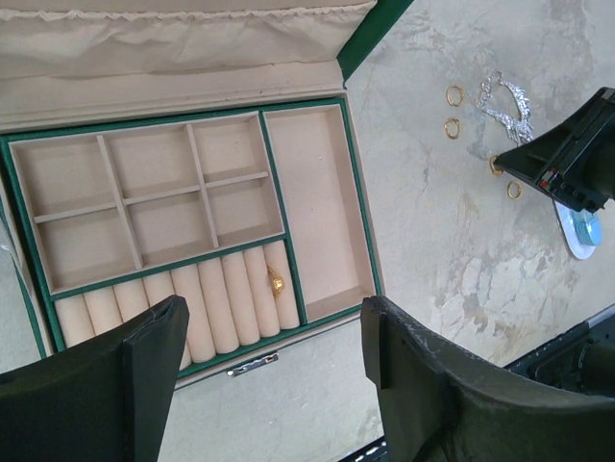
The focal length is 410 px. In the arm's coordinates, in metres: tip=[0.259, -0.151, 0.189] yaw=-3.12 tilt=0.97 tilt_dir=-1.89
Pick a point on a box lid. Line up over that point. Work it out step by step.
Box lid: pixel (41, 67)
Spot straight below the gripper: (201, 284)
Gap right in the image: about -0.089 m
Gap up in the image: about 0.111 m
Image right, in the arm's axes = (cos(yaw), sin(yaw)) = (cos(-3.12), sin(-3.12)) = (-1.000, -0.022)
Image up, in the arm's axes = (-sin(yaw), cos(yaw)) = (0.022, -1.000)
Move = gap right * image right + gap up * image up = -0.089 * (-1.000, -0.022) + 0.111 * (0.022, -1.000) = (0.091, -0.109) m
Goal = tip + move = (0.259, -0.151) + (0.091, -0.109) = (0.350, -0.260) m
Distance to move = sqrt(0.091^2 + (-0.109)^2) = 0.142 m
Lined up to begin with (within 0.02 m)? 0.142 >= 0.02, so no
